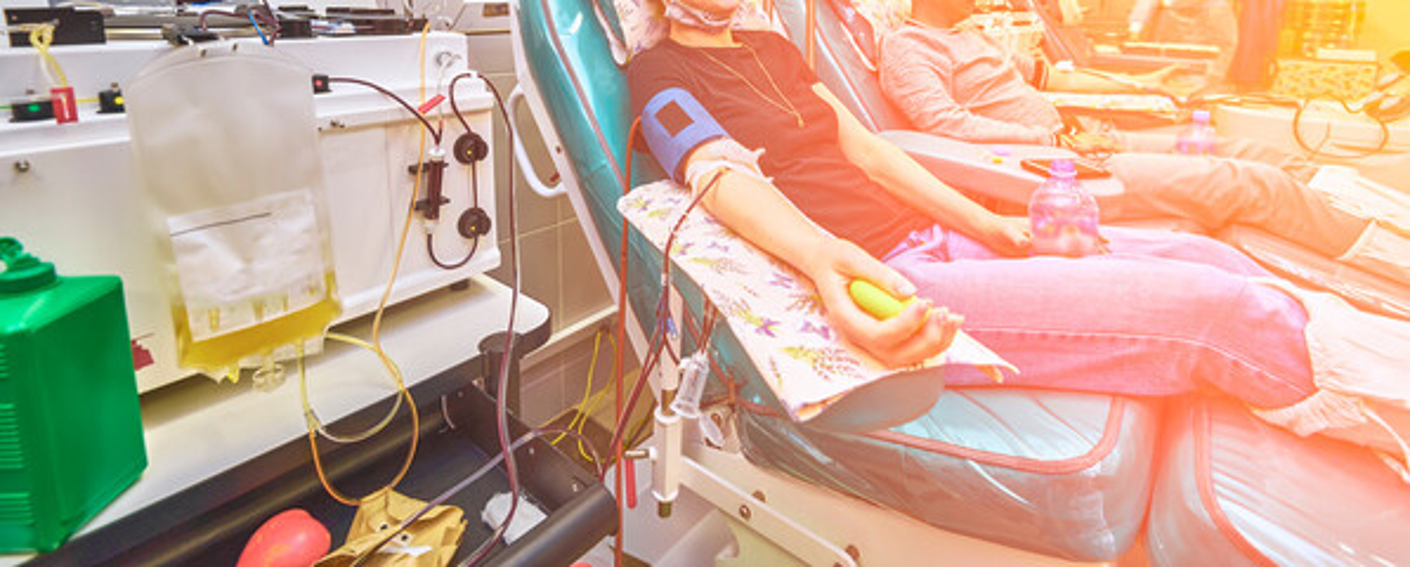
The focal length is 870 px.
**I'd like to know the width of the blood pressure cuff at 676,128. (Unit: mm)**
126 mm wide.

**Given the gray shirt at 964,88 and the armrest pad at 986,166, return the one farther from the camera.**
That's the gray shirt.

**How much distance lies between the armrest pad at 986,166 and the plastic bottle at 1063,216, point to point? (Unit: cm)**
That's roughly 16.1 cm.

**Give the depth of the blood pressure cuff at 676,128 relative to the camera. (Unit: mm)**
Roughly 1154 mm.

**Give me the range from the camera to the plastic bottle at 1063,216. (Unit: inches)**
About 53.1 in.

